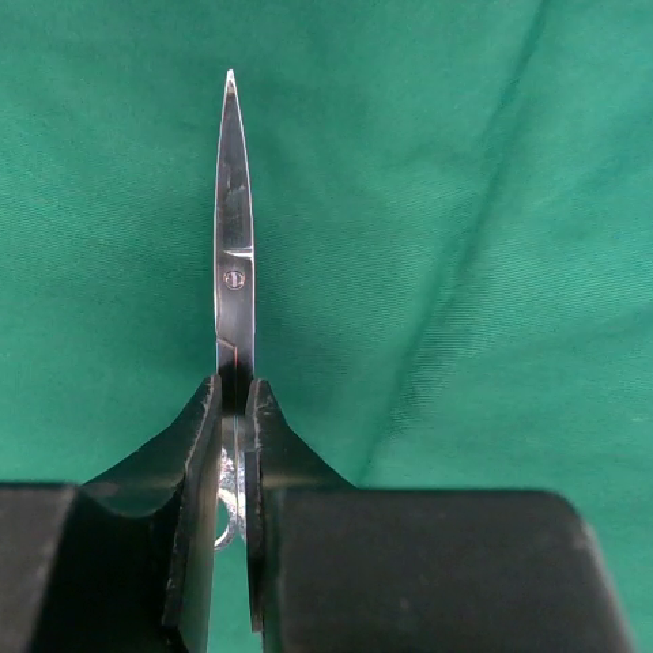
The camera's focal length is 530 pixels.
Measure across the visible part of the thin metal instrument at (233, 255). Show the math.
Real size ≈ 13.7 cm
Opposite edges: (233, 74), (233, 538)
Apparent size = 538 − 74 = 464 px
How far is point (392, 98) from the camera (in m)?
0.122
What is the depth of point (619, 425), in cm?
15.4
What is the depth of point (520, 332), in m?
0.145
